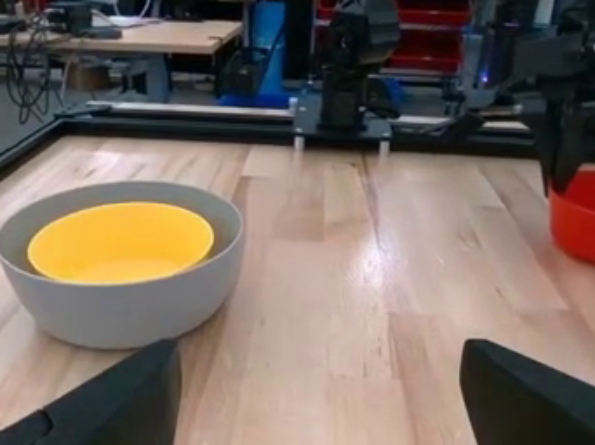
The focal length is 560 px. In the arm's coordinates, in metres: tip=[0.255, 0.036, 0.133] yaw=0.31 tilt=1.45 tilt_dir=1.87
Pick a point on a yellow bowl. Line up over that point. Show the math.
Yellow bowl: pixel (122, 240)
Spot straight below the gripper: below the picture
Error right in the picture ≈ -0.120 m
Error up in the picture ≈ 0.296 m
Picture right, in the arm's axes = (cos(yaw), sin(yaw)) = (cos(0.31), sin(0.31)) = (0.952, 0.305)
Picture up, in the arm's axes = (-sin(yaw), cos(yaw)) = (-0.305, 0.952)
Move = error right × picture right + error up × picture up = -0.120 × (0.952, 0.305) + 0.296 × (-0.305, 0.952) = (-0.205, 0.245) m
Target = tip + move = (0.255, 0.036) + (-0.205, 0.245) = (0.050, 0.281) m
Distance to move = √((-0.205)² + 0.245²) = 0.319 m
Already lined up (within 0.02 m)? 0.319 ≥ 0.02, so no
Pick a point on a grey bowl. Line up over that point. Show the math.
Grey bowl: pixel (122, 310)
Spot straight below the gripper: below the picture
Error right in the picture ≈ -0.094 m
Error up in the picture ≈ 0.186 m
Picture right, in the arm's axes = (cos(yaw), sin(yaw)) = (cos(0.31), sin(0.31)) = (0.952, 0.305)
Picture up, in the arm's axes = (-sin(yaw), cos(yaw)) = (-0.305, 0.952)
Move = error right × picture right + error up × picture up = -0.094 × (0.952, 0.305) + 0.186 × (-0.305, 0.952) = (-0.146, 0.148) m
Target = tip + move = (0.255, 0.036) + (-0.146, 0.148) = (0.109, 0.184) m
Distance to move = √((-0.146)² + 0.148²) = 0.208 m
Already lined up (within 0.02 m)? 0.208 ≥ 0.02, so no
